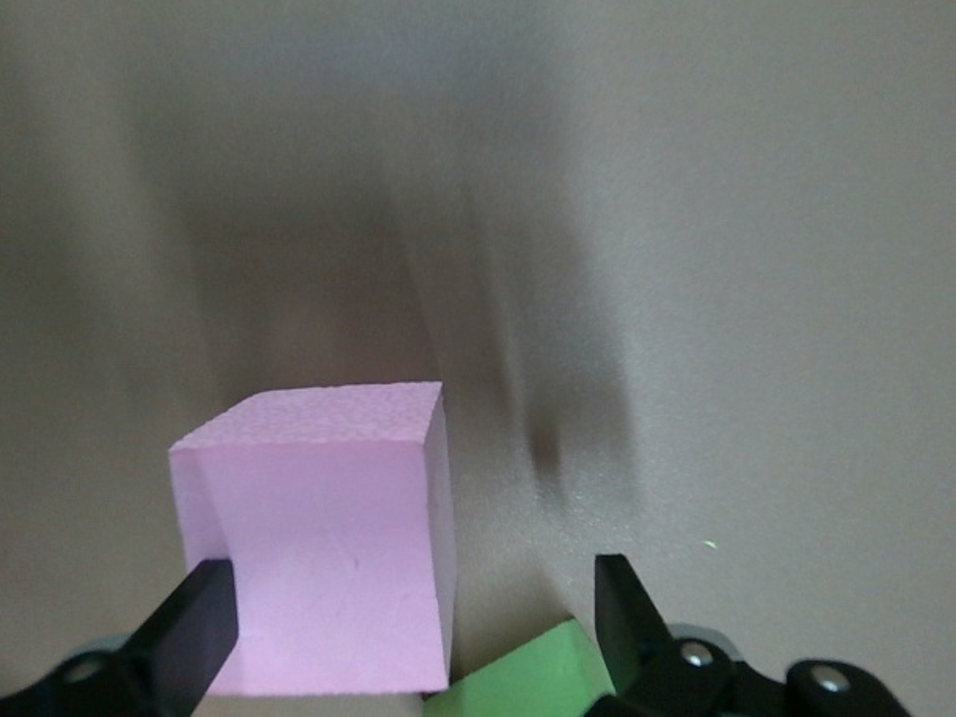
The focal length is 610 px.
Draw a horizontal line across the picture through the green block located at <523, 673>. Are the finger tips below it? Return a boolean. False
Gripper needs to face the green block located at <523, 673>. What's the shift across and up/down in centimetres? 3.2 right; 4.6 down
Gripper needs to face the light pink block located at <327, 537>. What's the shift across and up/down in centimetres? 1.8 left; 2.0 up
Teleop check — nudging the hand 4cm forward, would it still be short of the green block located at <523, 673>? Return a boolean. False
